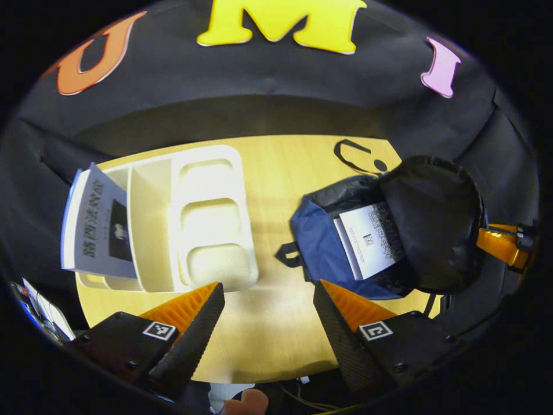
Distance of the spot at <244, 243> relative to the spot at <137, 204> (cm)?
19.3
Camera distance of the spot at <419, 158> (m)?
0.208
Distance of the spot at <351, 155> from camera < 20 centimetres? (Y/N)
N
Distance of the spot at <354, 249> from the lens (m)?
0.340
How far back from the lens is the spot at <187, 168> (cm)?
24.9
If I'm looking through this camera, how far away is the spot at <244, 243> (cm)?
23.7
